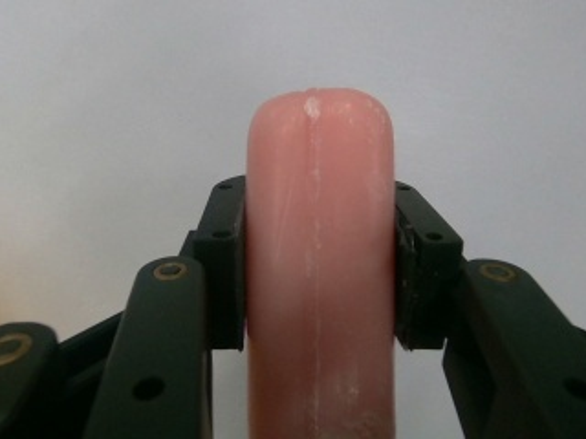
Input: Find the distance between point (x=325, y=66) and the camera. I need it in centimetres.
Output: 19.6 centimetres.
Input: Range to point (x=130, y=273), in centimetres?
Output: 17.4 centimetres.
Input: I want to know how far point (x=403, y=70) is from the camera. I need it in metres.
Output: 0.198 metres.
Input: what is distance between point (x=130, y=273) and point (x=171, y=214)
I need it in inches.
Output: 1.2 inches.
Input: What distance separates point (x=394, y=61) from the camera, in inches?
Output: 7.8 inches.
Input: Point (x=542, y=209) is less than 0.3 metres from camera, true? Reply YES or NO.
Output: YES.
